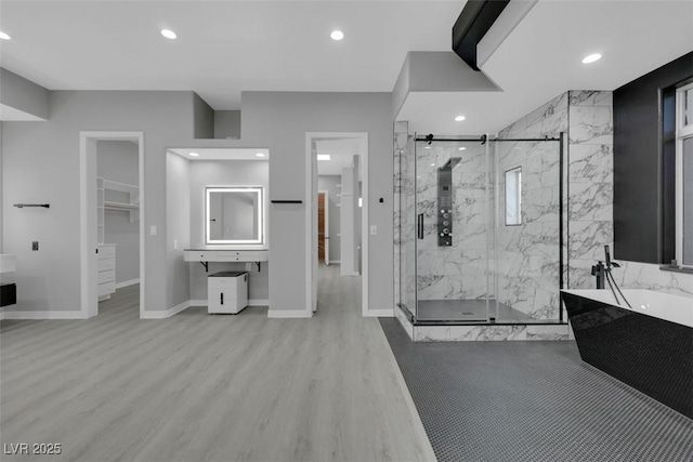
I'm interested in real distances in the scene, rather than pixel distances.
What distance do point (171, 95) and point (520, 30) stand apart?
4044mm

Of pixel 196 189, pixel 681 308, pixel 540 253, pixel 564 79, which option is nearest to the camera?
pixel 681 308

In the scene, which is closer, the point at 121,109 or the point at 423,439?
the point at 423,439

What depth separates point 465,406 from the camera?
7.05 feet

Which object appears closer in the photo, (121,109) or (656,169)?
(656,169)

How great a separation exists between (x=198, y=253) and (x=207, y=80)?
7.39 feet

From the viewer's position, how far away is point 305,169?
4301 mm

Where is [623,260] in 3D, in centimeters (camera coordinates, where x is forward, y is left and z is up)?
(331, -278, -29)

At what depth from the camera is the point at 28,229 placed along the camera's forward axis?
428cm

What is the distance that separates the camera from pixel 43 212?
14.1 ft

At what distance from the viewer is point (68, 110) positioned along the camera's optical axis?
4277mm

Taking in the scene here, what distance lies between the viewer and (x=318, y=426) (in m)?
1.93

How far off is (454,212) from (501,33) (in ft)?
6.30

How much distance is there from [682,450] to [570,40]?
269 cm

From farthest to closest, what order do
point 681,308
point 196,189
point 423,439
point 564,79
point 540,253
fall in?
1. point 196,189
2. point 540,253
3. point 564,79
4. point 681,308
5. point 423,439

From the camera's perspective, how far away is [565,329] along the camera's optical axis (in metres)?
3.41

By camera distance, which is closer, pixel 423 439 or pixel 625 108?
pixel 423 439

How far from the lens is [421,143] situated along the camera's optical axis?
3770 millimetres

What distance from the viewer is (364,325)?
3.96 metres

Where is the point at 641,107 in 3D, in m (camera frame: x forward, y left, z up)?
(3.10, -2.78, 1.16)

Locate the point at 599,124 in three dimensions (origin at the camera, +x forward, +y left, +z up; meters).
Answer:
(3.43, -2.63, 1.11)

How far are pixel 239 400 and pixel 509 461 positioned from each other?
1.64m

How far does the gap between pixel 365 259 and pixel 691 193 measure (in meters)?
3.17
